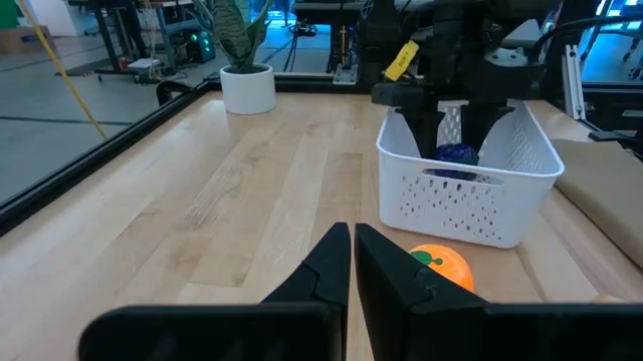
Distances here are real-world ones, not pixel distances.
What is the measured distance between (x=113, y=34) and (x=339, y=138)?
441.0 cm

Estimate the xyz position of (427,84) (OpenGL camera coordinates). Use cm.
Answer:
(10.4, 10.0, -32.8)

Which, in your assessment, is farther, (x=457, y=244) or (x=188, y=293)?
(x=457, y=244)

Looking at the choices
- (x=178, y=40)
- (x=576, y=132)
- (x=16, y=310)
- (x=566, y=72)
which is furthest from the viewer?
(x=178, y=40)

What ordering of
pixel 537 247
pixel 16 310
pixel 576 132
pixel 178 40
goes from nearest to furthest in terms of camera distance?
pixel 16 310
pixel 537 247
pixel 576 132
pixel 178 40

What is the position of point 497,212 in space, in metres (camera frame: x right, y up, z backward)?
(0.149, -0.025, -0.277)

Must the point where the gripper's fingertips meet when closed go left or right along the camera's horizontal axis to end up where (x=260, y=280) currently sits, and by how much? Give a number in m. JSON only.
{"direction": "left", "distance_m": 0.063}

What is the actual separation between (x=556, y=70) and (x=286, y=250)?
2.125 feet

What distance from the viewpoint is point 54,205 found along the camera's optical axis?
1.179 feet

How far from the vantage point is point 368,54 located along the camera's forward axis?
0.667 metres

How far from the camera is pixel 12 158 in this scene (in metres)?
2.140

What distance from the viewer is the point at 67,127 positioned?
8.521ft

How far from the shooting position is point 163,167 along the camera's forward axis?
1.418 ft

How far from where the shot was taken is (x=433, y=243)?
1.008ft

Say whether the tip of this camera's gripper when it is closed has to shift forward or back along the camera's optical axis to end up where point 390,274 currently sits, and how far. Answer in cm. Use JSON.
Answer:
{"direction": "back", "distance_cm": 3.9}

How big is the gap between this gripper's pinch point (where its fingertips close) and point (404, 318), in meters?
0.049

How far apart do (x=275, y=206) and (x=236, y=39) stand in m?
0.338

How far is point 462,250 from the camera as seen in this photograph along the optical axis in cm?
29.9

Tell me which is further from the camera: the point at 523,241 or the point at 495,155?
the point at 495,155

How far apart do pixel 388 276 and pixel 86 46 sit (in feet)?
18.764

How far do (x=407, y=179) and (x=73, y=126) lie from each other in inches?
124.90

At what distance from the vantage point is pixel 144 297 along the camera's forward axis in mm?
256

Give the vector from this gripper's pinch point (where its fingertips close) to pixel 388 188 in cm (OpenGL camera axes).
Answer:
(5.0, 1.5, -19.6)

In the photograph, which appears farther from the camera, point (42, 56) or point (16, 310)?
point (42, 56)

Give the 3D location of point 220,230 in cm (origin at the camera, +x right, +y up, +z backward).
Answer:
(-10.4, -4.7, -32.5)

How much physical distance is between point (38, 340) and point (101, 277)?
0.057 metres

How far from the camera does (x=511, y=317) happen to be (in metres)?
0.035
